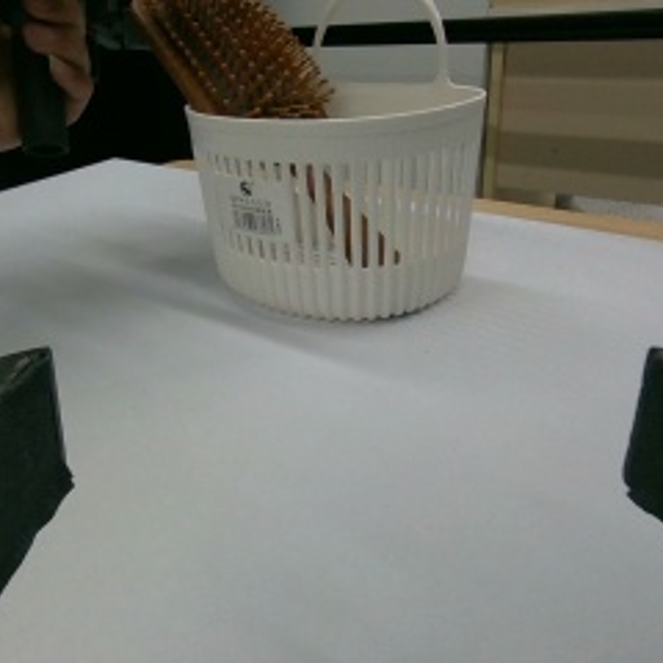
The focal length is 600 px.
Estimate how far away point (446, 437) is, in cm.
22.4
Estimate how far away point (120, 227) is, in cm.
47.3
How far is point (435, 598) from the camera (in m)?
0.17
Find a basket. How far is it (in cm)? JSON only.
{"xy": [338, 208], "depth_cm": 27.5}
